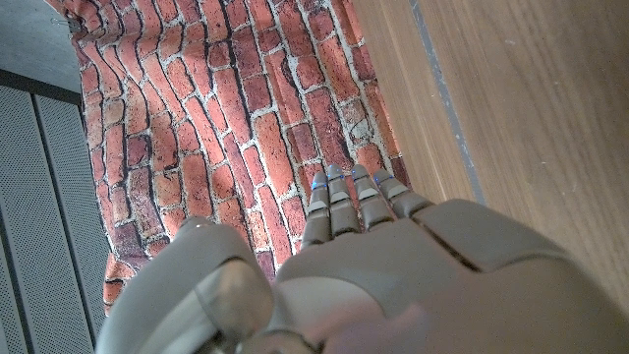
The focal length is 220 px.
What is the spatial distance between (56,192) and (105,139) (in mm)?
778

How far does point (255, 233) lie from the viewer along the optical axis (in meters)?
0.583

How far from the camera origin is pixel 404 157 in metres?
0.500

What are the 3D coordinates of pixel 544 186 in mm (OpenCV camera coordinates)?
(177, 2, 165)

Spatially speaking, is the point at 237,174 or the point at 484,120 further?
the point at 237,174

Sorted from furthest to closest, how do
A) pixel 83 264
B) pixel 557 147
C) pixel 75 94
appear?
pixel 75 94
pixel 83 264
pixel 557 147

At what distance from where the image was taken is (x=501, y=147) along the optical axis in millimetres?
196

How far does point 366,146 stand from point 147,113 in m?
0.656

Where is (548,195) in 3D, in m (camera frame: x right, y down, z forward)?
(0.179, 0.009, 0.164)

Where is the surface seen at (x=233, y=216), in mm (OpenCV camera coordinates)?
(-205, 84, 587)

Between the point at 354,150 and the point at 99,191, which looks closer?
the point at 354,150

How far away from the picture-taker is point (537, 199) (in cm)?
17.5

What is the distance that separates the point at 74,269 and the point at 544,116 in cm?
162.0

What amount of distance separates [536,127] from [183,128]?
73.7 centimetres

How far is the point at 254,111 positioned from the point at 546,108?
50.0 centimetres

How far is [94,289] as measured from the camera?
109.3cm

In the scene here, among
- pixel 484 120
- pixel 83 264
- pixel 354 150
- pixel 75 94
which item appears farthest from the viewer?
pixel 75 94

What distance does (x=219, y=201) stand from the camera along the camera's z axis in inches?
23.27

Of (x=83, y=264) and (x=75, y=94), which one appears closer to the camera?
(x=83, y=264)

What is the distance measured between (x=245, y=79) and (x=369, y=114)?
0.319 meters

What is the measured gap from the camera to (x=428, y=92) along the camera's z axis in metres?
0.300

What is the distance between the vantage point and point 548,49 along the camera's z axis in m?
0.133

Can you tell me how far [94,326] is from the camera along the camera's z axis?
105.4 cm
